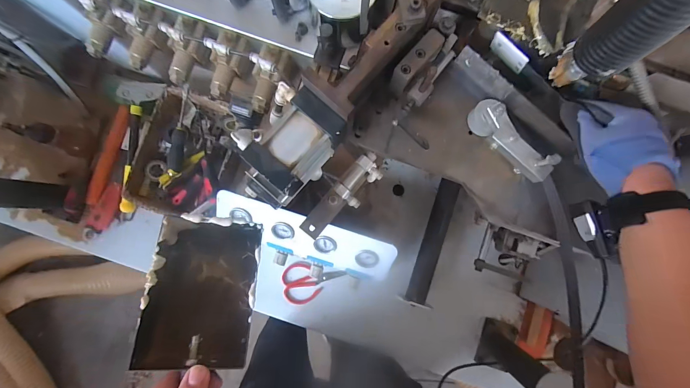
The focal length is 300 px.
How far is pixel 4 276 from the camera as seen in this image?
123.9 centimetres

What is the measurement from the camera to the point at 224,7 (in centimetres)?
49.1

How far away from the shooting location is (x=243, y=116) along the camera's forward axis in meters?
0.579

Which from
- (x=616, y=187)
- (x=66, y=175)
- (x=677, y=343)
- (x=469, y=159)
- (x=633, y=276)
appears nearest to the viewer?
(x=677, y=343)

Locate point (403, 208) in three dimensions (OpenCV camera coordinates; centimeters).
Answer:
(15.0, 3.6, 77.8)

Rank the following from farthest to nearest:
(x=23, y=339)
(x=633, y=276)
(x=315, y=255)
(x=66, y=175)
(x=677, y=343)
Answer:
1. (x=23, y=339)
2. (x=66, y=175)
3. (x=315, y=255)
4. (x=633, y=276)
5. (x=677, y=343)

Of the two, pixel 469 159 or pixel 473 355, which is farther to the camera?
pixel 473 355

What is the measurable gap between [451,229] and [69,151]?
3.066 feet

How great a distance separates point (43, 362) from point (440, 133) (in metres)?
1.905

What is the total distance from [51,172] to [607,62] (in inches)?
41.96

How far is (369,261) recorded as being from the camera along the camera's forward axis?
0.613 meters

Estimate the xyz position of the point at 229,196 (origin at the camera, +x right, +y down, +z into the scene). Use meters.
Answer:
(-0.232, 0.005, 0.605)

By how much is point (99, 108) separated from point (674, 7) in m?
0.980

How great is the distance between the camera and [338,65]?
0.474 metres

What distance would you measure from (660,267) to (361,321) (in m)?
0.609

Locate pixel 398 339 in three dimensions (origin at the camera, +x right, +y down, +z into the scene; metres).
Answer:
(0.135, 0.368, 0.762)

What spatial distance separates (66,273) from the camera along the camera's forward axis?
1375 millimetres

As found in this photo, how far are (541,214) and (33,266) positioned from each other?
186.1cm

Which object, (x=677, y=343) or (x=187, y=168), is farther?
(x=187, y=168)

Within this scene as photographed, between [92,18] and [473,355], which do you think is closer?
[92,18]

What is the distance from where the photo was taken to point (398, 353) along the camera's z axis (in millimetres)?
757

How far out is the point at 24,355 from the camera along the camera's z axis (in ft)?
4.114

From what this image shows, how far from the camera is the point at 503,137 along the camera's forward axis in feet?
1.350
